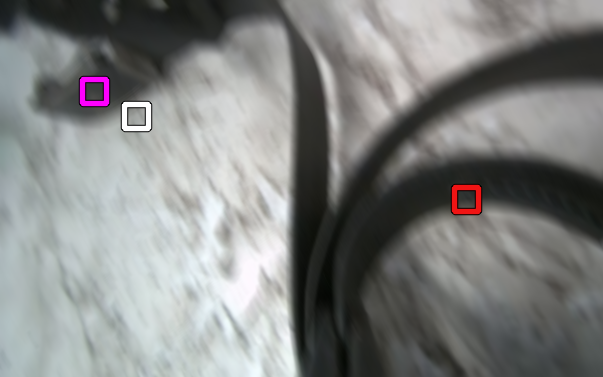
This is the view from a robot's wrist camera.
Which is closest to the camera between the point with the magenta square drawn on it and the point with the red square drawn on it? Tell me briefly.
The point with the red square drawn on it is nearer.
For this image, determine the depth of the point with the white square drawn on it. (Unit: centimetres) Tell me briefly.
The depth is 22.3 cm.
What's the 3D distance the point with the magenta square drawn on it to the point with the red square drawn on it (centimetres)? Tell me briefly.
My estimate is 22.8 cm.
